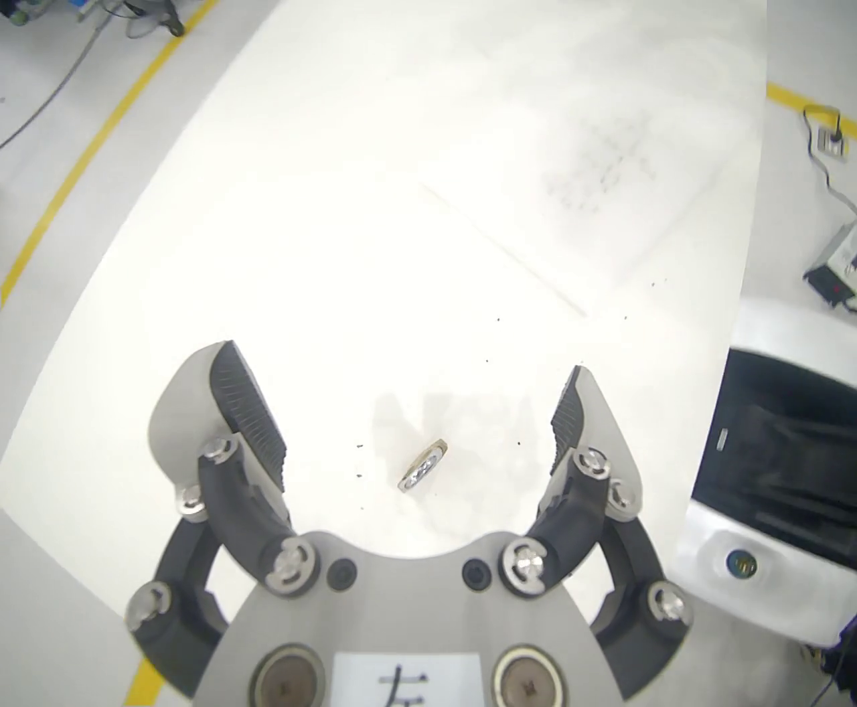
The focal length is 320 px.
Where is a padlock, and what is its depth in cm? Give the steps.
Position in the image: (422, 464)
Edges: (399, 489), (446, 442)
Apparent size = √((446 − 399)² + (489 − 442)²) = 66 px
Actual size ≈ 5.0 cm
Distance = focal length × actual size ÷ apparent size = 320 × 5.0 ÷ 66 = 24.2 cm
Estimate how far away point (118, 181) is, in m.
1.28
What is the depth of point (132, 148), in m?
1.31
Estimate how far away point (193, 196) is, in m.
0.33
